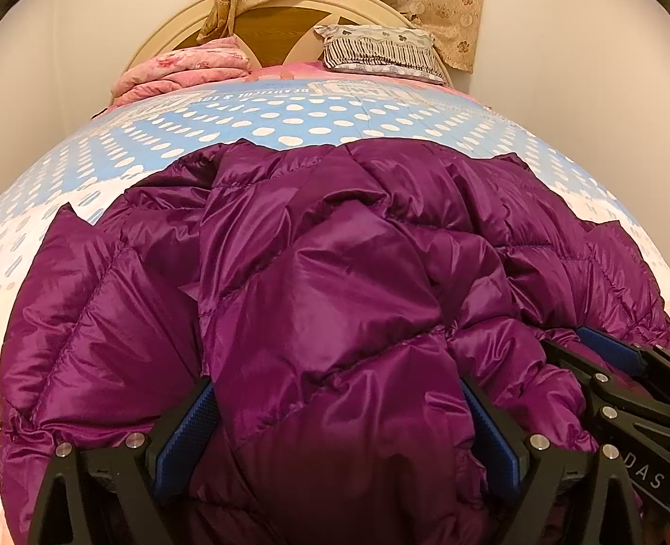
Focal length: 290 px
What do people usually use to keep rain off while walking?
An umbrella
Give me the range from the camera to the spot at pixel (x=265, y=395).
7.3 centimetres
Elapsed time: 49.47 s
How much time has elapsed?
49.47 s
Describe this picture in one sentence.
Black gripper jaws with blue pads are at a shiny purple quilted item on a bed with a blue and white spotted cover, with pillows and a headboard behind.
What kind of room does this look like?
A bedroom
